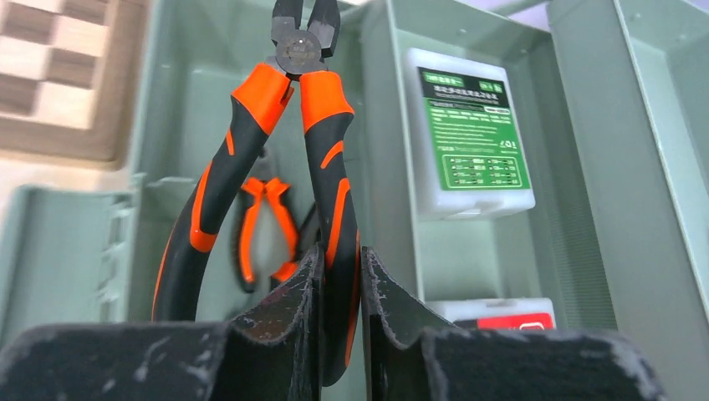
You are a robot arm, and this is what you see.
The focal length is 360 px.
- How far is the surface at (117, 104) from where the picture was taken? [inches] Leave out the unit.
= 11.1
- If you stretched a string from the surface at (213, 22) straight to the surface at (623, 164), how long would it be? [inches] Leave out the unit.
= 12.3
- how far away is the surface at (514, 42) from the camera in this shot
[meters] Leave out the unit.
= 0.306
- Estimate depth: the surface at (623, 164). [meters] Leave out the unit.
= 0.211
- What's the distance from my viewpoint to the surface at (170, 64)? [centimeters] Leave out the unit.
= 26.1
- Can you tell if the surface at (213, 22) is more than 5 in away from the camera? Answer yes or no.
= Yes
